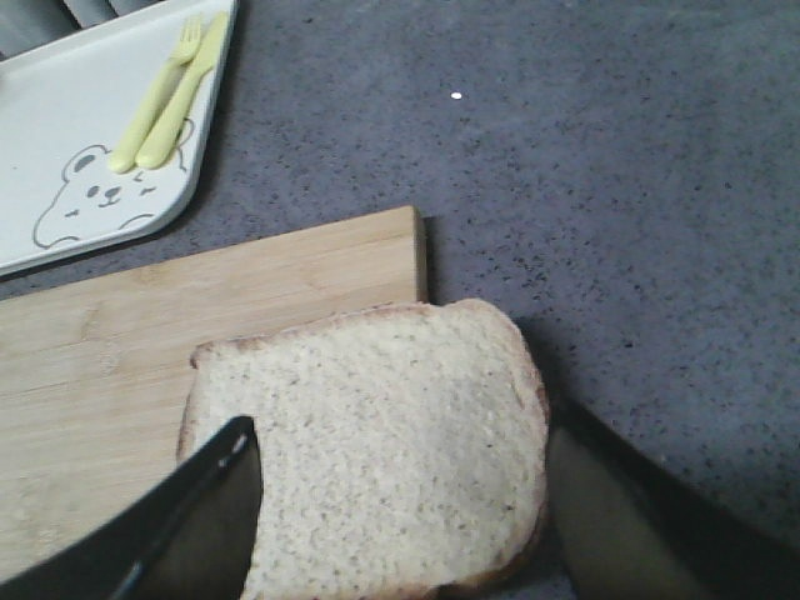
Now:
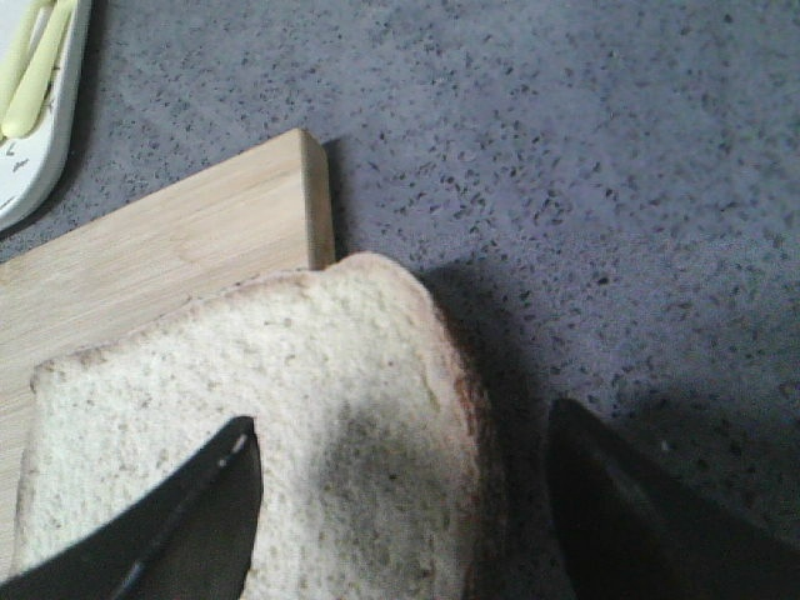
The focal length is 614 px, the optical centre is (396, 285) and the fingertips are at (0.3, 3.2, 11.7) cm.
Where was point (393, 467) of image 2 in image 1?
[489, 440]
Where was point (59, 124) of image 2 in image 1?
[195, 163]
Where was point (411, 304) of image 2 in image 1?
[507, 336]
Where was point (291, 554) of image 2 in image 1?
[412, 489]
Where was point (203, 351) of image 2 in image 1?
[344, 350]
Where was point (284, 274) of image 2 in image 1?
[412, 305]
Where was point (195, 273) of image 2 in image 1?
[320, 297]
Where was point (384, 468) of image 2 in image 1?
[483, 440]
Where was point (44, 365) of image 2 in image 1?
[204, 346]
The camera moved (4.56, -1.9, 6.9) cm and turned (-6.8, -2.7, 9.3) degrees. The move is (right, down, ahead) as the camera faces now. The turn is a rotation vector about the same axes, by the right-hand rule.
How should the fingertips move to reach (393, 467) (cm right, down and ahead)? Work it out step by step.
Same point in image 1: (489, 440)
Lens distortion: small
Without the rotation = (489, 440) rotated by (6.8, 2.7, -9.3) degrees = (534, 347)
Parallax in x = 534 - 393 = 141 px
Pixels from centre = 534 - 396 = 138 px
Depth = (focal length × move right - pixels from centre × move ahead) / parallax = (614 × 4.56 - 138 × 6.9) / 141 = (2799.84 - 952.2) / 141 = 1847.64 / 141 = 13.1 cm
Right of the camera = (x - centre x) × depth / focal length = (393 - 396) × 13.1 / 614 = -0.1 cm
Down from the camera = (y - centre y) × depth / focal length = (467 - 285) × 13.1 / 614 = 3.9 cm
Offset = (right, down, depth) - fingertips = (-0.1, 3.9, 13.1) - (0.3, 3.2, 11.7) = (-0.4, 0.7, 1.4) cm
Would closing now pinch that exact spot? maybe
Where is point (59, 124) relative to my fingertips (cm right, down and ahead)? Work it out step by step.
Same point in image 1: (195, 163)
Lens distortion: small
Without the rotation = (195, 163) rotated by (6.8, 2.7, -9.3) degrees = (198, 121)
Parallax in x = 198 - 59 = 139 px
Pixels from centre = 198 - 396 = -198 px
Depth = (focal length × move right - pixels from centre × move ahead) / parallax = (614 × 4.56 - (-198) × 6.9) / 139 = (2799.84 - (-1366.2)) / 139 = 4166.04 / 139 = 30.0 cm
Right of the camera ≈ -16.3 cm
Down from the camera ≈ -7.8 cm
Offset = (right, down, depth) - fingertips = (-16.3, -7.8, 30.0) - (0.3, 3.2, 11.7) = (-16.6, -11.0, 18.3) cm
Would closing now pinch that exact spot? no
